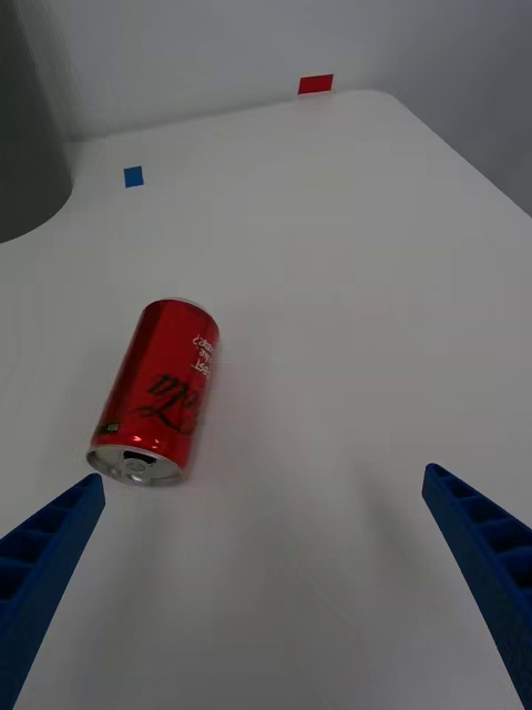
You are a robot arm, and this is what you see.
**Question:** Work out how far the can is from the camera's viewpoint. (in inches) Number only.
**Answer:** 9.1

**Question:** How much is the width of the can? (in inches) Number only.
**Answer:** 2.1

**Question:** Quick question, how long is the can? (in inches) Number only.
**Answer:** 4.4

